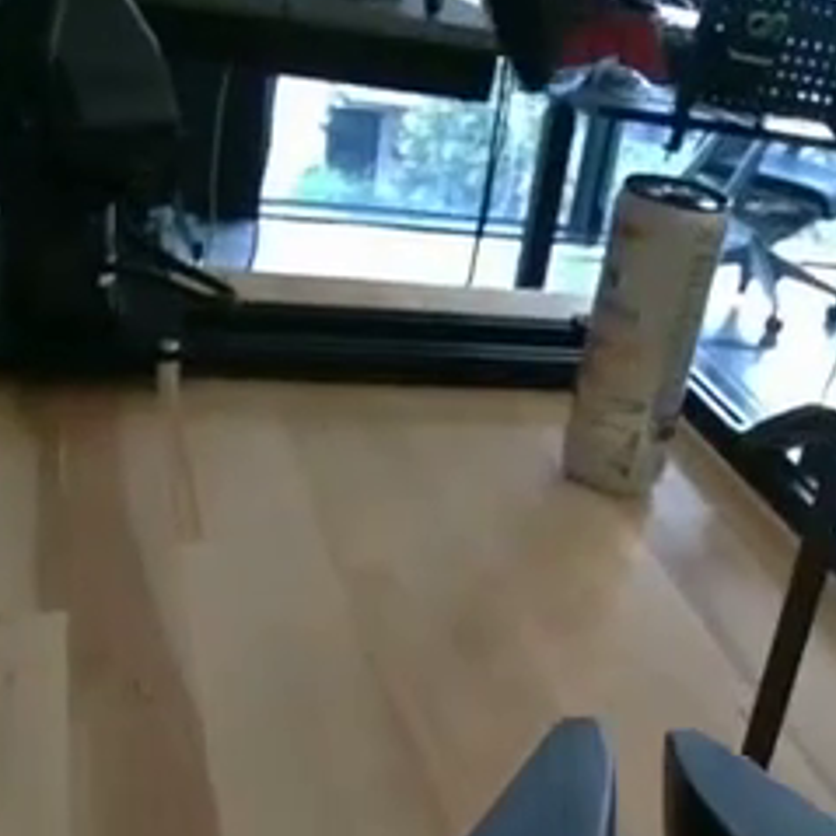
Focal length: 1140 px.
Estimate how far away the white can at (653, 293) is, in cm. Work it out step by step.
Real size ≈ 16.1 cm
Endpoints: (608, 491), (679, 181)
Size in pixels = sqrt((679 - 608)^2 + (491 - 181)^2) = 318 px
Distance = focal length * real size / size in pixels = 1140 * 16.1 / 318 = 57.7 cm
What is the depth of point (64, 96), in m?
0.519
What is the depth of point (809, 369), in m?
3.521
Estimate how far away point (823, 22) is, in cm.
233.5
